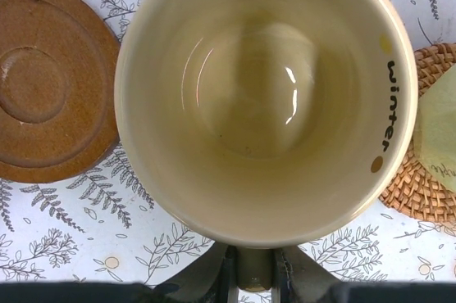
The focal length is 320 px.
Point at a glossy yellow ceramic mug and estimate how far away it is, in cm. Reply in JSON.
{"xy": [266, 102], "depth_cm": 14.1}
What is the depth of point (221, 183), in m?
0.112
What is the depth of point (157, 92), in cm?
9.9
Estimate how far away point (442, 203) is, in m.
0.199
